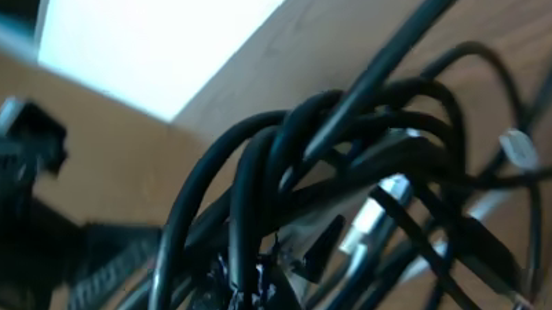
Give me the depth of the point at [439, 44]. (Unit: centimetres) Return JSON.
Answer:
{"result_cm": 33.6}
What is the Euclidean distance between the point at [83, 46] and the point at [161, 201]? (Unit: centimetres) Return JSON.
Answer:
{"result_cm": 38.1}
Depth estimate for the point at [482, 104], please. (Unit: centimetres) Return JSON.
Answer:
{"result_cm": 28.2}
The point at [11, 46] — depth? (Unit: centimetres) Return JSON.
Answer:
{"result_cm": 95.9}
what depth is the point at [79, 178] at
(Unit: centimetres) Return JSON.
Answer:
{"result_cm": 97.1}
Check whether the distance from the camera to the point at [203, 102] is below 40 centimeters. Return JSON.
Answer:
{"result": false}
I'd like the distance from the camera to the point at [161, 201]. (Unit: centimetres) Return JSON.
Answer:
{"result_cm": 85.6}
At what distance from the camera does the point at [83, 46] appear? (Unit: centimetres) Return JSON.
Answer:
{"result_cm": 91.4}
